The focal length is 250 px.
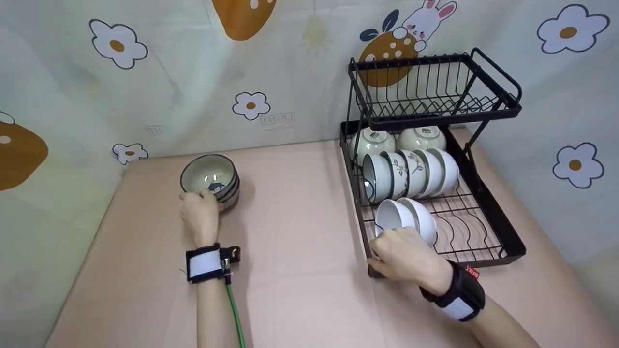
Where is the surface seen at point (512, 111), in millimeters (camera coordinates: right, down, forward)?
(341, -104, 431)

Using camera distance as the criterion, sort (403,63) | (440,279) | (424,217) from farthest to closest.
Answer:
(403,63), (424,217), (440,279)

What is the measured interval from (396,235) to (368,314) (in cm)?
17.9

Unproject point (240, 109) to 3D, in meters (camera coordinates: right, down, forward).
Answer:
(-0.176, -0.152, 0.608)

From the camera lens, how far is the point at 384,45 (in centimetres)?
52.7

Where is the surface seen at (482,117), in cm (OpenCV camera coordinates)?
(28.7, -9.3, 42.8)

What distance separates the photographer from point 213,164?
58.8 cm

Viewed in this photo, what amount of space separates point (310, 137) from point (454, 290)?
1.679 ft

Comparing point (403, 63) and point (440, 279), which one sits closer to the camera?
point (440, 279)

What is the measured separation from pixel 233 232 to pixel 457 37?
0.651 metres

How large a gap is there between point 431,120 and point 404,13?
0.219 metres

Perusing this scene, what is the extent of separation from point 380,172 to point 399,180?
0.145 feet

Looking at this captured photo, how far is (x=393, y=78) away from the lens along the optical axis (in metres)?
0.647

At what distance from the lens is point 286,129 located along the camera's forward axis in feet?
2.269

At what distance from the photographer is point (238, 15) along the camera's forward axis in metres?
0.420

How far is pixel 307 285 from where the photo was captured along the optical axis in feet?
1.631

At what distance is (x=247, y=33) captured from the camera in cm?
43.6

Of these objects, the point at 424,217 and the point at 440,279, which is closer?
the point at 440,279

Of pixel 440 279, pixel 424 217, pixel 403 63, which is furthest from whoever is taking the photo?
pixel 403 63

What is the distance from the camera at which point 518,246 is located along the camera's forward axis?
1.565 ft

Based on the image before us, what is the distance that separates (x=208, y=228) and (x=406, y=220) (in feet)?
1.161

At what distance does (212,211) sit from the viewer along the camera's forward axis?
46.1cm
